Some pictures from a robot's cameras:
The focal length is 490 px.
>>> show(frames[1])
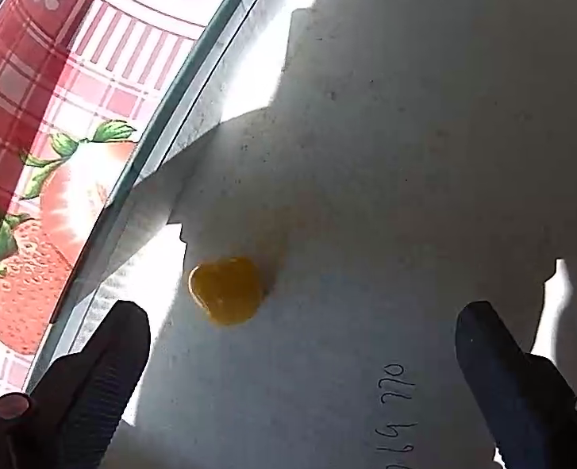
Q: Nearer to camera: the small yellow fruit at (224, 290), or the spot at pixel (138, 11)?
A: the small yellow fruit at (224, 290)
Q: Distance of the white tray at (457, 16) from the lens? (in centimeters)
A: 15.4cm
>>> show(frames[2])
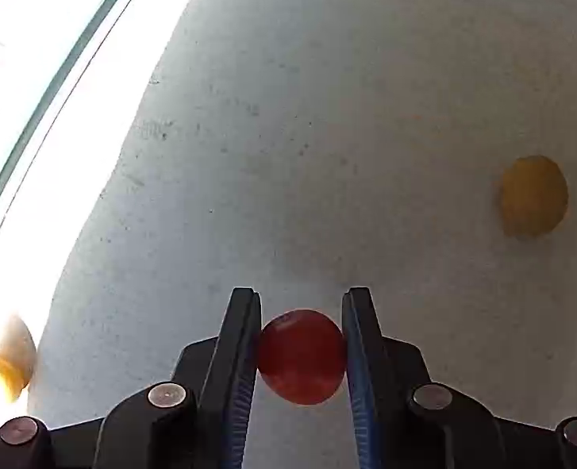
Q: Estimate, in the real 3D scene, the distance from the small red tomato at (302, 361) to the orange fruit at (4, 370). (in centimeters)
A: 10.2cm
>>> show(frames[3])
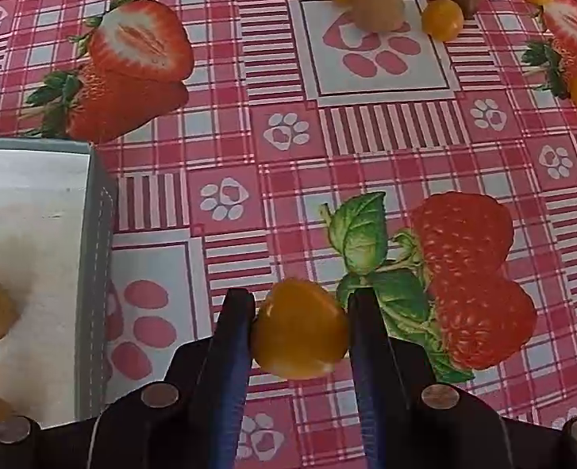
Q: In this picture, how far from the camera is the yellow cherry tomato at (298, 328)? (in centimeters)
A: 11.0cm
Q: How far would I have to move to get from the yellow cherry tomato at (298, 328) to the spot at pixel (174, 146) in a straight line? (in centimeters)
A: 11.8cm
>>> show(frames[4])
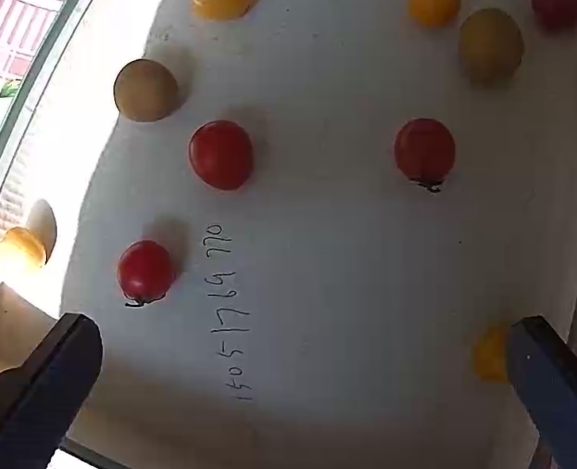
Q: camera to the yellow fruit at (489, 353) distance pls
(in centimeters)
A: 15.3cm
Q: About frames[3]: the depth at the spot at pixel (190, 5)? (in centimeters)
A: 22.4cm
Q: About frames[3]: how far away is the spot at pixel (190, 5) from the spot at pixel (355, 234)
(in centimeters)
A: 14.1cm
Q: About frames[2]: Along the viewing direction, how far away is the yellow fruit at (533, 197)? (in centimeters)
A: 14.8cm
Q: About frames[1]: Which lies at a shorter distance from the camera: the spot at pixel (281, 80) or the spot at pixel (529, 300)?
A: the spot at pixel (529, 300)
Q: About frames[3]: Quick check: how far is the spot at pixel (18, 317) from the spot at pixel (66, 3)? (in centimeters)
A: 16.5cm
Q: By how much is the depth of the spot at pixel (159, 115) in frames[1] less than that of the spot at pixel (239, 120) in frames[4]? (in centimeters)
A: 5.5cm
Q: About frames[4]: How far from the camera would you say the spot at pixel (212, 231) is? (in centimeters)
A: 17.4cm
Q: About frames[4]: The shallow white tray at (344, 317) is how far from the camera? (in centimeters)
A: 16.5cm
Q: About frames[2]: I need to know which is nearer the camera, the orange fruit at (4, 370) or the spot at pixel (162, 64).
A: the orange fruit at (4, 370)
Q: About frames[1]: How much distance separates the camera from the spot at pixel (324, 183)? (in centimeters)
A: 14.8cm
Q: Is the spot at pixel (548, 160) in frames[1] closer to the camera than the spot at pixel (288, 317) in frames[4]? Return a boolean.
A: true
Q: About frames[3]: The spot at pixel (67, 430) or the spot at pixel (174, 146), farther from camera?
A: the spot at pixel (174, 146)
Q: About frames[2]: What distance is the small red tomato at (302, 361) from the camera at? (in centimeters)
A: 11.0cm
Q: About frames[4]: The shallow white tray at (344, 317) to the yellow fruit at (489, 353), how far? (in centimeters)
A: 5.2cm
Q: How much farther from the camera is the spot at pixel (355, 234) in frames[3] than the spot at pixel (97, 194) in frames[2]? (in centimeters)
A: 2.9cm
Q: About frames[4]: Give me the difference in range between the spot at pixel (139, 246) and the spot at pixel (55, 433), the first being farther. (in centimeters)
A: 7.9cm
